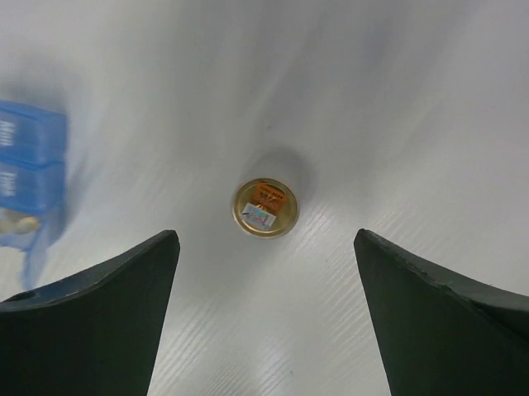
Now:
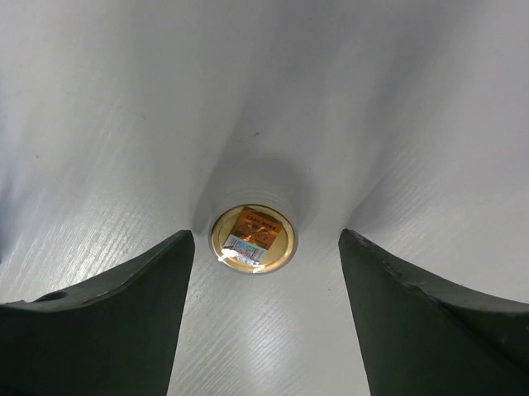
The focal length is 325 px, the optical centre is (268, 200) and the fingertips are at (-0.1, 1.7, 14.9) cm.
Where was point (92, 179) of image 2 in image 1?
[143, 163]
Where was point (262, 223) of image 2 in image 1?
[272, 193]
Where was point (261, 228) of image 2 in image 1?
[272, 198]
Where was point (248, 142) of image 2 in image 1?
[264, 134]
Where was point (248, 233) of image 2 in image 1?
[261, 201]
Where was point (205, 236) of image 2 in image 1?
[228, 204]
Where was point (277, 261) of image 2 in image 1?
[283, 227]
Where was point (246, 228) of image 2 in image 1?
[260, 197]
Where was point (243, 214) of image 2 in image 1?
[258, 186]
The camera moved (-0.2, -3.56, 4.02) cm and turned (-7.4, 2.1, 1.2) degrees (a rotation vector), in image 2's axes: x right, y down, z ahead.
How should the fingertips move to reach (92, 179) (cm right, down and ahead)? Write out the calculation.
Match in image 1: (143, 163)
Lens distortion: small
Without the rotation = (143, 163) rotated by (7.4, -2.1, -1.2) degrees = (125, 122)
Shift in y = 122 − 179 = -57 px
Pixels from centre = 122 − 200 = -78 px
Depth = (focal length × move down − pixels from centre × move ahead) / shift = (325 × (-3.56) − (-78) × 4.02) / (-57) = (-1157 − (-313.56)) / (-57) = -843.44 / (-57) = 14.8 cm
Right of the camera = (x − centre x) × depth / focal length = (92 − 268) × 14.8 / 325 = -8.0 cm
Down from the camera = (y − centre y) × depth / focal length = (179 − 200) × 14.8 / 325 = -1.0 cm
Offset = (right, down, depth) − fingertips = (-8.0, -1.0, 14.8) − (-0.1, 1.7, 14.9) = (-7.9, -2.7, -0.1) cm
Would closing now pinch that exact spot? no
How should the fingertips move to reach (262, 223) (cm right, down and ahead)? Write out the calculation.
Match in image 1: (272, 193)
Lens distortion: small
Without the rotation = (272, 193) rotated by (7.4, -2.1, -1.2) degrees = (259, 151)
Shift in y = 151 − 223 = -72 px
Pixels from centre = 151 − 200 = -49 px
Depth = (focal length × move down − pixels from centre × move ahead) / shift = (325 × (-3.56) − (-49) × 4.02) / (-72) = (-1157 − (-196.98)) / (-72) = -960.02 / (-72) = 13.3 cm
Right of the camera = (x − centre x) × depth / focal length = (262 − 268) × 13.3 / 325 = -0.2 cm
Down from the camera = (y − centre y) × depth / focal length = (223 − 200) × 13.3 / 325 = 0.9 cm
Offset = (right, down, depth) − fingertips = (-0.2, 0.9, 13.3) − (-0.1, 1.7, 14.9) = (-0.1, -0.8, -1.6) cm
Would closing now pinch that exact spot? maybe
